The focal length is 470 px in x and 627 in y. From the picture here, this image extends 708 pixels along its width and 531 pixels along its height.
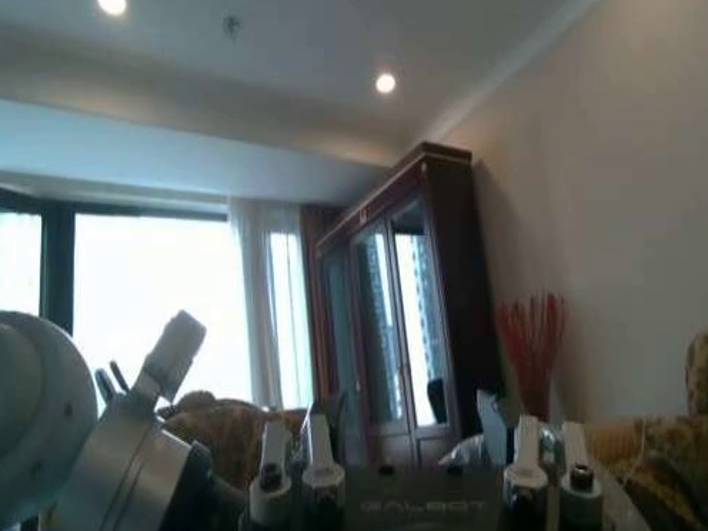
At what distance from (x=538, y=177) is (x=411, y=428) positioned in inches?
54.16

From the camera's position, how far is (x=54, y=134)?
8.792 feet

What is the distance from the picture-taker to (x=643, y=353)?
2057 millimetres

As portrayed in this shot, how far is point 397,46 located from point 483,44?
0.532 m

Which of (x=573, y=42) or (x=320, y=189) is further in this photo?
(x=320, y=189)

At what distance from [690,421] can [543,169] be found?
143.9 cm

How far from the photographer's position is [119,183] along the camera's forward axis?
3.544 metres

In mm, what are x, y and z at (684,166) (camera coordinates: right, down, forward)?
(1441, -324, 1914)

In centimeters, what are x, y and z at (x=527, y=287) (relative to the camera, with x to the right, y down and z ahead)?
(101.0, 9.7, 263.2)

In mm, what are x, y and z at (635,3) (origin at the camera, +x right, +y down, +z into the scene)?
(1349, -940, 2113)

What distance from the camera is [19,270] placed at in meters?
3.278

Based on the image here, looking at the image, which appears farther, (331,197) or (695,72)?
(331,197)

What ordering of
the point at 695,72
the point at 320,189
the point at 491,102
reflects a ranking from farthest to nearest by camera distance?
the point at 320,189
the point at 491,102
the point at 695,72

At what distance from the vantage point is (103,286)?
11.616 feet

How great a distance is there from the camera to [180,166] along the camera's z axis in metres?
3.189

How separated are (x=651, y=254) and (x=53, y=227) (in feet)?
12.318

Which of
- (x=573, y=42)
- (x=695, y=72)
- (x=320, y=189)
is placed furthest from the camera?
(x=320, y=189)

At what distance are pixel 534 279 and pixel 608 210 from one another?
51.4 centimetres

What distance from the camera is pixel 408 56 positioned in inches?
111.15

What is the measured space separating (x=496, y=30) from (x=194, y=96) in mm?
1826

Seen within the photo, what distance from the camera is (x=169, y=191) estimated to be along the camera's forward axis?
3.797 metres

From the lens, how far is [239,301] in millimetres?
4032

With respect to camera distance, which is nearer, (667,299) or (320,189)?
(667,299)
